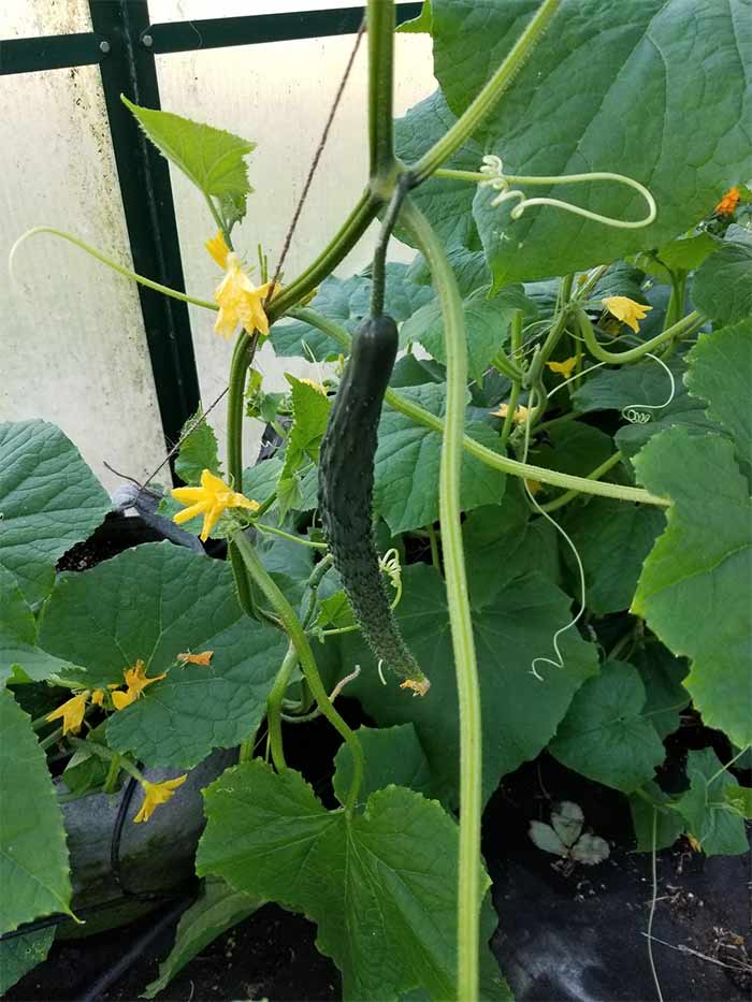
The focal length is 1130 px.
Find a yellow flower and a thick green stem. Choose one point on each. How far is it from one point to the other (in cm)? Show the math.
Yellow flower: pixel (208, 502), depth ≈ 66.4 cm
Thick green stem: pixel (480, 449), depth ≈ 68.3 cm
Difference across the image ≈ 16.5 cm
Depth difference = 68.3 − 66.4 = 1.9 cm
Straight-line distance = √(difference across the image² + depth difference²) = √(16.5² + 1.9²) = 16.6 cm
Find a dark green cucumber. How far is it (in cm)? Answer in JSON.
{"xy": [358, 493], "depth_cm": 54.4}
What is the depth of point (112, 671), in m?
0.792
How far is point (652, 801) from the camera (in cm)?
102.4
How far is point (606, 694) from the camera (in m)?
1.012
